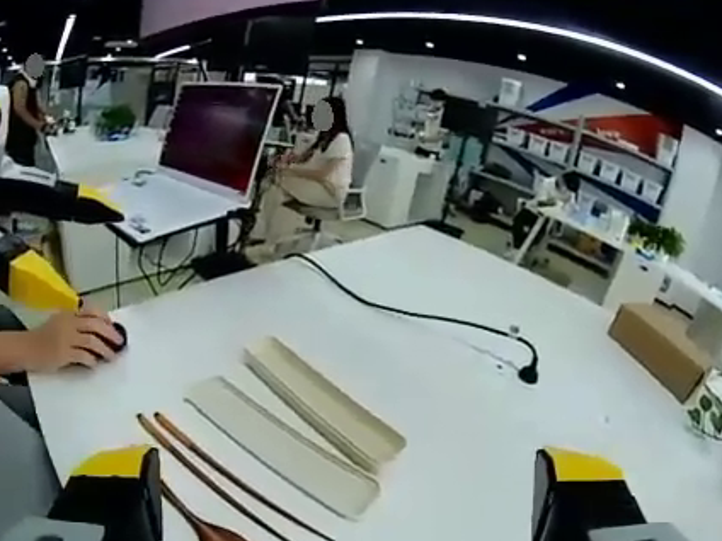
Input: Can you tell how far point column 498, row 187 is from the camera? A rough figure will do.
Output: The camera is 16 feet from point column 498, row 187.
Input: Camera-to-point column 97, row 404 range? A rough figure will do.
Output: Depth: 1 foot.
Input: Point column 474, row 172 from the beige cutlery case halves near column 331, row 409, distance? A rough figure will do.
Output: ~17 feet
Input: Report the point-to-point distance between point column 295, row 225 and point column 416, row 449. A rough figure will do.
Output: Looks like 8 feet.
